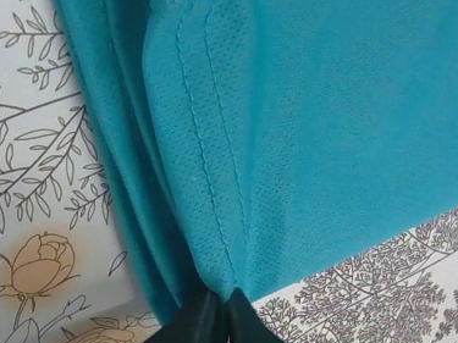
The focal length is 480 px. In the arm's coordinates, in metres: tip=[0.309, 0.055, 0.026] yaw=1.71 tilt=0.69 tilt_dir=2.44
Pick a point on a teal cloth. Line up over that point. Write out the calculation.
Teal cloth: pixel (299, 98)
Going straight down, the gripper lands at: (219, 295)
Gap right in the image ~ 0.034 m
Gap up in the image ~ 0.056 m
Image right, in the arm's axes = (cos(yaw), sin(yaw)) = (cos(1.71), sin(1.71)) = (-0.139, 0.990)
Image up, in the arm's axes = (-sin(yaw), cos(yaw)) = (-0.990, -0.139)
Move = gap right * image right + gap up * image up = 0.034 * (-0.139, 0.990) + 0.056 * (-0.990, -0.139) = (-0.060, 0.026) m
Target = tip + move = (0.309, 0.055) + (-0.060, 0.026) = (0.249, 0.081) m
Distance to move = sqrt((-0.060)**2 + 0.026**2) = 0.065 m
Lined up to begin with (within 0.02 m)? 0.065 >= 0.02, so no
